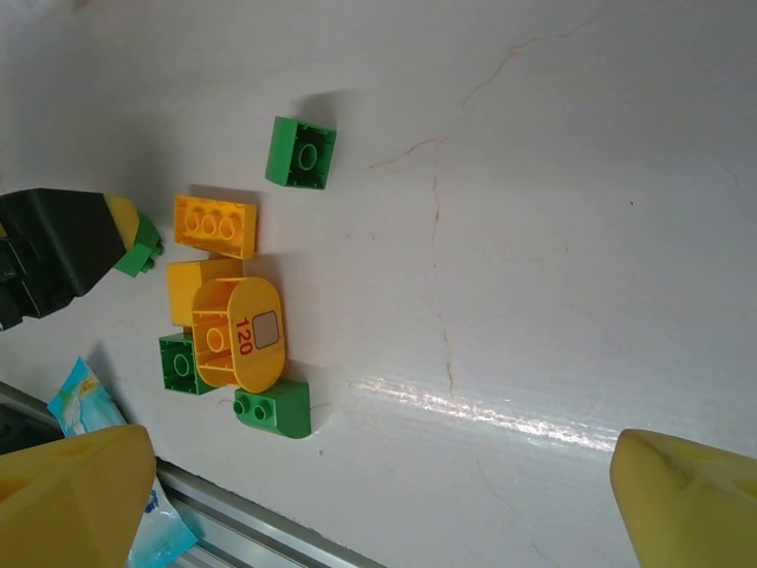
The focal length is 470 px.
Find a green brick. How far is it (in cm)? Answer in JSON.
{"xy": [301, 150], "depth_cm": 22.8}
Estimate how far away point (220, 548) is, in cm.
33.5
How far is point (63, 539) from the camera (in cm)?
7.0
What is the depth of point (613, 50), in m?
0.173
